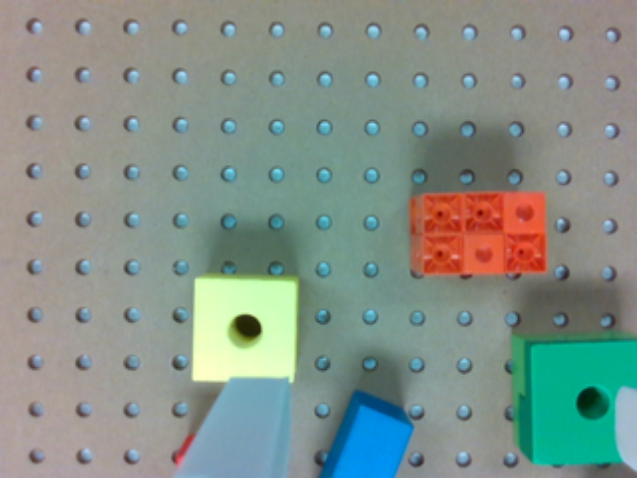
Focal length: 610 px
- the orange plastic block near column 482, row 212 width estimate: 0.018m
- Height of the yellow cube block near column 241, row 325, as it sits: 0.032m
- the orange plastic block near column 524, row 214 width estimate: 0.018m
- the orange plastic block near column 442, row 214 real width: 0.019m
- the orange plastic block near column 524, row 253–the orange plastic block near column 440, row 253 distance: 0.040m
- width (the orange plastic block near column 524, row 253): 0.018m
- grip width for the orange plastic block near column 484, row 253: 0.019m
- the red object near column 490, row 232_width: 0.038m
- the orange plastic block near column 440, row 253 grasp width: 0.019m
